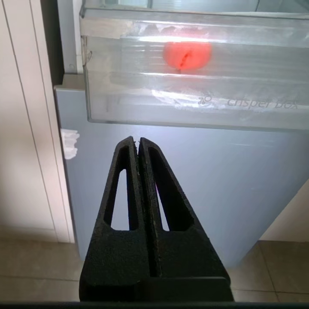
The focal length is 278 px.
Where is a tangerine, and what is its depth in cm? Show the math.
Location: (187, 54)
Endpoints: (187, 41), (187, 71)
Apparent size = 71 − 41 = 30 px
Real size ≈ 3.4 cm
Distance from the camera = focal length × real size ÷ apparent size = 278 × 3.4 ÷ 30 = 31.5 cm
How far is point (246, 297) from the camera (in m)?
0.986
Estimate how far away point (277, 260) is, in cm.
111.3
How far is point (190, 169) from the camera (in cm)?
68.0
